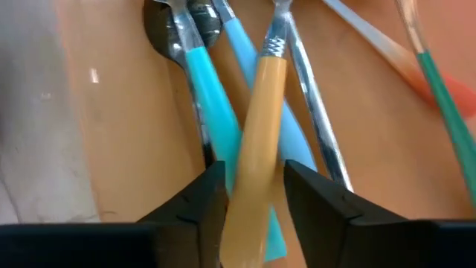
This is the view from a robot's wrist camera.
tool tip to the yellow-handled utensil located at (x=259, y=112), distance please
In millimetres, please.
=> about 28 millimetres
